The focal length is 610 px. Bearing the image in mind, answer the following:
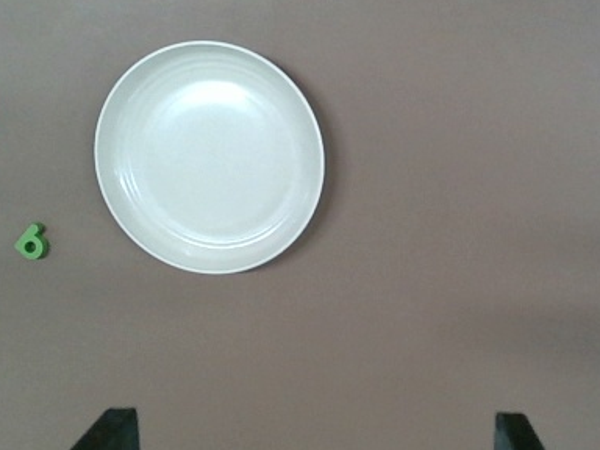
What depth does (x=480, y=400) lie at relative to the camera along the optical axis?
0.56m

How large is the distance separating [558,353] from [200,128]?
1.245ft

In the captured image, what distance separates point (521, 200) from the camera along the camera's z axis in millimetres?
508

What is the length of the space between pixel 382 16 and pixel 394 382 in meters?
0.33

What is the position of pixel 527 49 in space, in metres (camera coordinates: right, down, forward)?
(0.188, -0.146, 0.479)

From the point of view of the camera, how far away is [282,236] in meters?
0.53

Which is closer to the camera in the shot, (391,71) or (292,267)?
(391,71)

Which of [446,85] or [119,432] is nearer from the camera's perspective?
[119,432]

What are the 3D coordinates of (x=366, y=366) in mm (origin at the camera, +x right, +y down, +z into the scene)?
(63, 132, 568)

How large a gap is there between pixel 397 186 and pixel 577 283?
182mm

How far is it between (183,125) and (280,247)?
0.14 metres

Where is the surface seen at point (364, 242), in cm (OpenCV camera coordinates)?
(5.9, 1.6, 54.0)

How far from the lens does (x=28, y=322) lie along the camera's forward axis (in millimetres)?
615

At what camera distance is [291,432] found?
1.957ft

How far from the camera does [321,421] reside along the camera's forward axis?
0.59m

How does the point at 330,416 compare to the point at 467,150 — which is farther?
the point at 330,416

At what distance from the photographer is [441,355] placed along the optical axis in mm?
553

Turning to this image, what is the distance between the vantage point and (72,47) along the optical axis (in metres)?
0.54

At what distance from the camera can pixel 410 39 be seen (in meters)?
0.49

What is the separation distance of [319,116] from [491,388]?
0.30 meters

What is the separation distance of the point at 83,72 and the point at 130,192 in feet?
0.37

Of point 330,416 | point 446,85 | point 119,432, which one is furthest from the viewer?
point 330,416

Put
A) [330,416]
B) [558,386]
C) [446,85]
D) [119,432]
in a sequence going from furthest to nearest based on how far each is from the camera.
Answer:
[330,416], [558,386], [446,85], [119,432]
